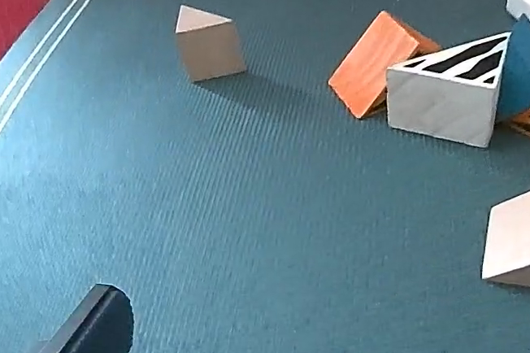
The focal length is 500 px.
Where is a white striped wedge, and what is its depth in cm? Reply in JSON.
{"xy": [448, 92], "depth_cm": 17.4}
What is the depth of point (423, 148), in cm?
18.6
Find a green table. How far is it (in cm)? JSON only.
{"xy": [257, 303], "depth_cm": 14.5}
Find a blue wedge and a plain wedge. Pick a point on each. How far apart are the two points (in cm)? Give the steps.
Blue wedge: at (529, 71), depth ≈ 16.9 cm
Plain wedge: at (210, 43), depth ≈ 22.3 cm
Offset in the image plane ≈ 12.8 cm
Depth offset = 22.3 - 16.9 = 5.4 cm
Total distance = sqrt(offset in the image plane^2 + depth offset^2) = sqrt(12.8^2 + 5.4^2) = 13.9 cm
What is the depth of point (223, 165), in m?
0.189
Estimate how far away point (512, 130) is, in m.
0.188
